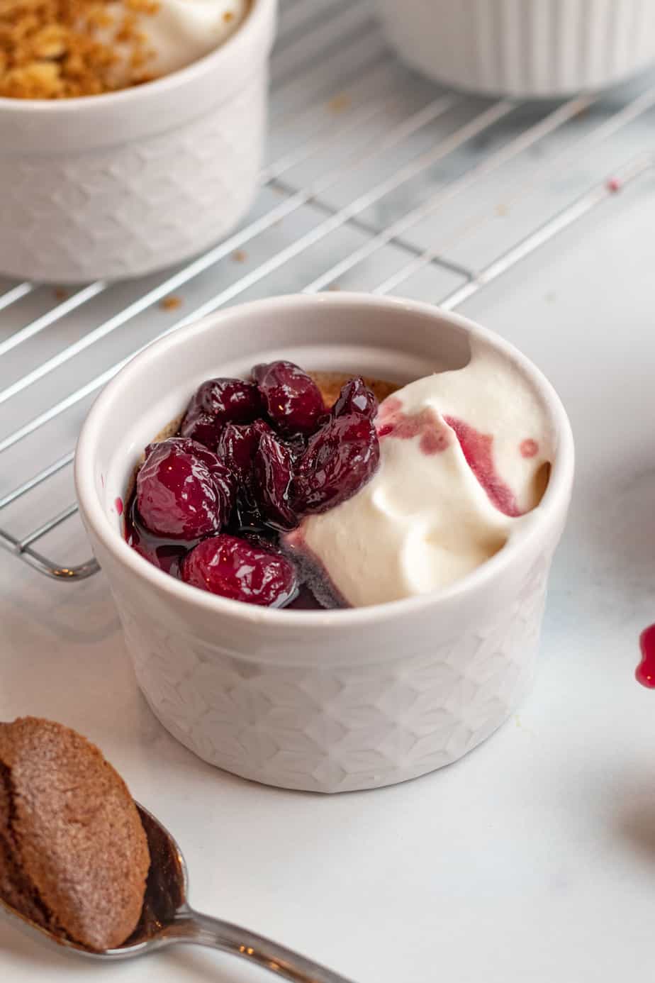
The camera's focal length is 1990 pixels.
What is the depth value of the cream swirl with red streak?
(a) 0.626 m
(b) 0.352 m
b
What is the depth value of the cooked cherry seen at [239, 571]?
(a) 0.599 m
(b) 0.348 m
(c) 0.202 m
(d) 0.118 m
b
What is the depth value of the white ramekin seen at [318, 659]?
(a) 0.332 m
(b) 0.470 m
a
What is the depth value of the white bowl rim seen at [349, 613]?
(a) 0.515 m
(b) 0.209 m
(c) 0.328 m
c
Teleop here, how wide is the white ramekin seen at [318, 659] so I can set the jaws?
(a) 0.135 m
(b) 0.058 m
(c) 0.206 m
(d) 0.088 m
d
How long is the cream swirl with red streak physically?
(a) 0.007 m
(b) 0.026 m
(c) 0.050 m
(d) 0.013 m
c
